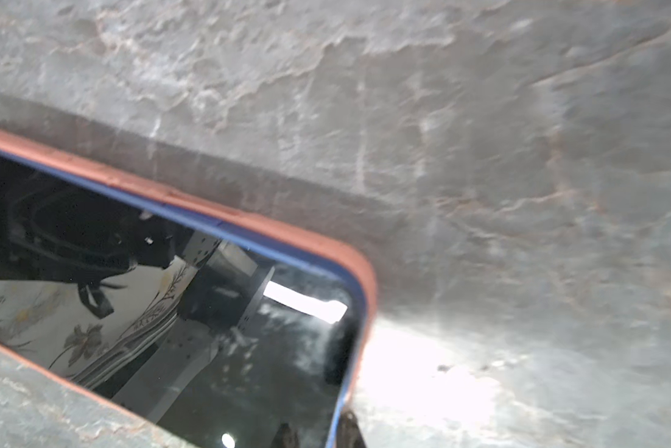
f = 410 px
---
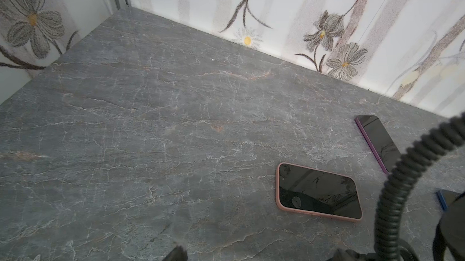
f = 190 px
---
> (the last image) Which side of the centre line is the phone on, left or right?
Right.
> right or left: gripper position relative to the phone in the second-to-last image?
Right.
